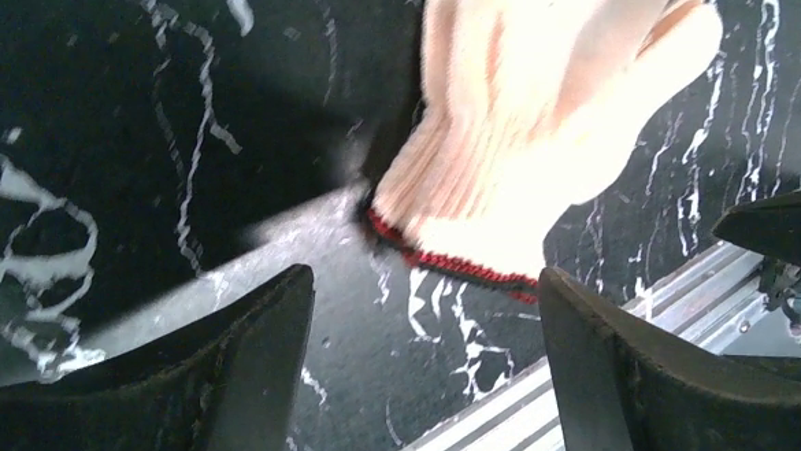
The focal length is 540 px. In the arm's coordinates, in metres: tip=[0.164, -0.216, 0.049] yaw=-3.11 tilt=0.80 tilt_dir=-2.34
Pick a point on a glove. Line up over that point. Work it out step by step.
Glove: pixel (555, 55)
Going straight down, the gripper lands at: (356, 233)
Gap right in the picture: about 0.064 m
Gap up in the picture: about 0.056 m
Picture right, in the arm's axes = (cos(yaw), sin(yaw)) = (cos(-3.11), sin(-3.11)) = (-1.000, -0.032)
Picture up, in the arm's axes = (-sin(yaw), cos(yaw)) = (0.032, -1.000)
Move = gap right * picture right + gap up * picture up = 0.064 * (-1.000, -0.032) + 0.056 * (0.032, -1.000) = (-0.062, -0.058) m
New position = tip + move = (0.164, -0.216) + (-0.062, -0.058) = (0.102, -0.274) m
Length of the move = sqrt((-0.062)^2 + (-0.058)^2) = 0.085 m
Lined up before the move (within 0.02 m)? 0.085 >= 0.02, so no
